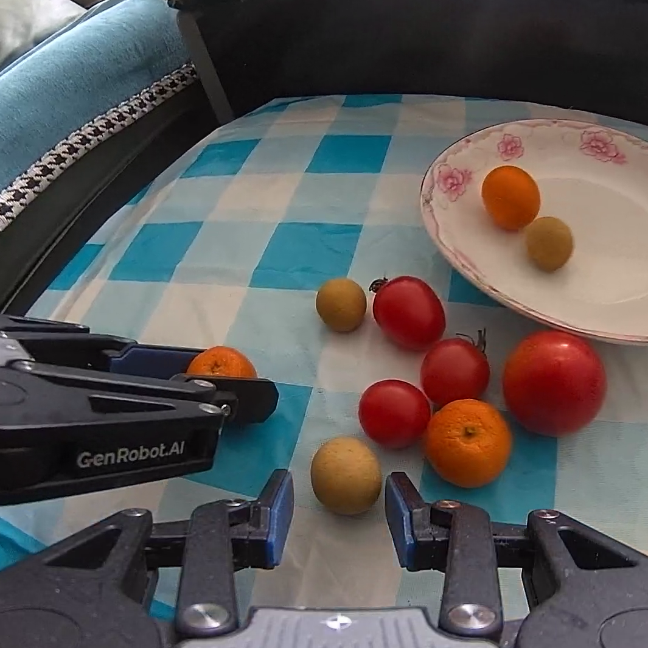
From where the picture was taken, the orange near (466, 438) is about 6.2in away.
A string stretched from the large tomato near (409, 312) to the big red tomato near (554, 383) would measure 2.8in.
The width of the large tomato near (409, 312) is 1.2in.
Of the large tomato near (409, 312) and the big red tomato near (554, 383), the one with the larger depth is the large tomato.
